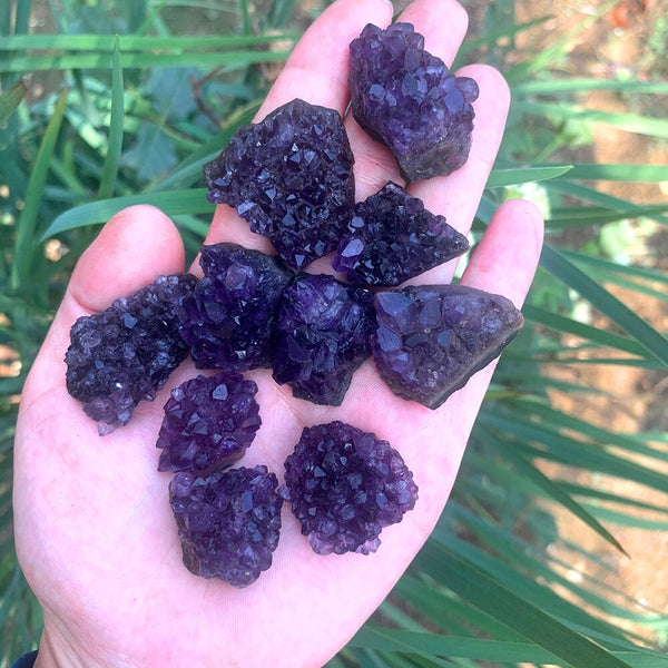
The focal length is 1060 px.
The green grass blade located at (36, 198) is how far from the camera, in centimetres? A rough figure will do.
36
